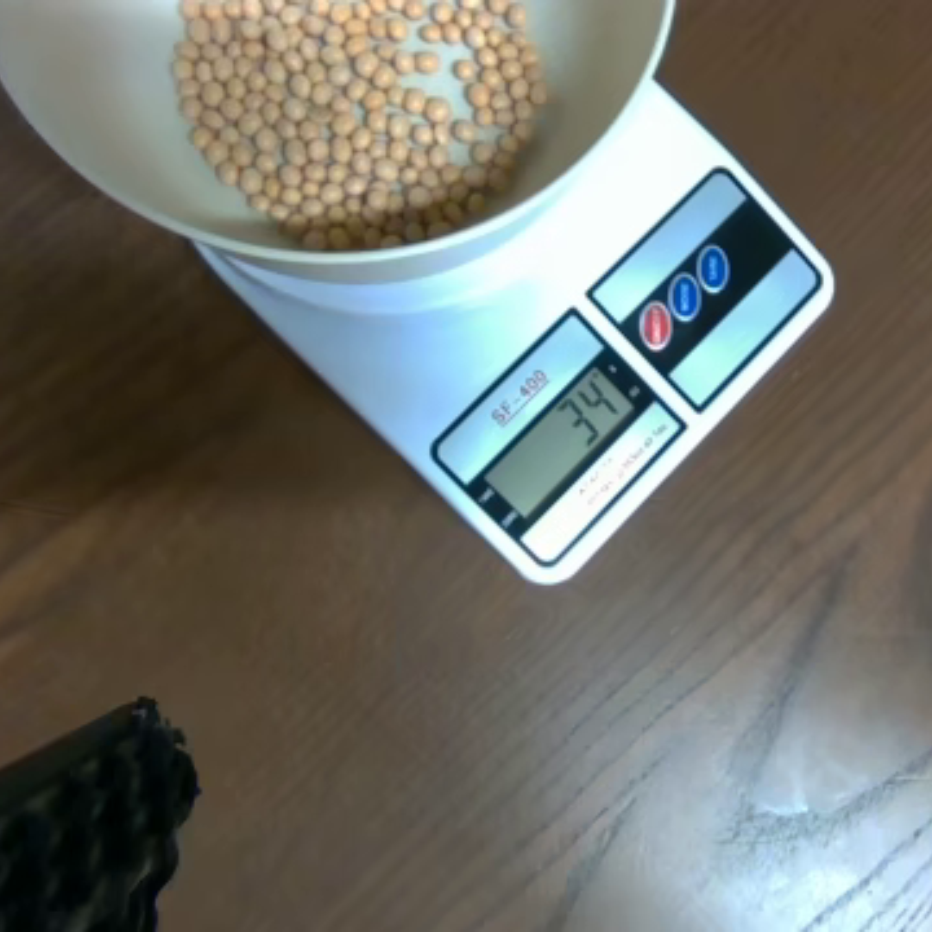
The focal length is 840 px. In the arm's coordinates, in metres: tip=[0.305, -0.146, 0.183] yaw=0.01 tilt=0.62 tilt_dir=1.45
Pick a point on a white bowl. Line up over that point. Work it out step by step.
White bowl: at (81, 53)
Where the gripper would land: (514, 657)
Error right in the image ≈ -0.120 m
Error up in the image ≈ 0.160 m
Image right, in the arm's axes = (cos(yaw), sin(yaw)) = (cos(0.01), sin(0.01)) = (1.000, 0.010)
Image up, in the arm's axes = (-sin(yaw), cos(yaw)) = (-0.010, 1.000)
Move = error right × image right + error up × image up = -0.120 × (1.000, 0.010) + 0.160 × (-0.010, 1.000) = (-0.122, 0.159) m
Target = tip + move = (0.305, -0.146) + (-0.122, 0.159) = (0.183, 0.013) m
Distance to move = √((-0.122)² + 0.159²) = 0.200 m
Lined up to begin with (within 0.02 m)? 0.200 ≥ 0.02, so no
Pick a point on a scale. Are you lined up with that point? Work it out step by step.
Scale: at (547, 366)
Where the gripper would land: (514, 657)
Error right in the image ≈ 0.008 m
Error up in the image ≈ 0.094 m
Image right, in the arm's axes = (cos(yaw), sin(yaw)) = (cos(0.01), sin(0.01)) = (1.000, 0.010)
Image up, in the arm's axes = (-sin(yaw), cos(yaw)) = (-0.010, 1.000)
Move = error right × image right + error up × image up = 0.008 × (1.000, 0.010) + 0.094 × (-0.010, 1.000) = (0.007, 0.094) m
Target = tip + move = (0.305, -0.146) + (0.007, 0.094) = (0.312, -0.052) m
Distance to move = √(0.007² + 0.094²) = 0.094 m
Lined up (within 0.02 m)? 0.094 ≥ 0.02, so no
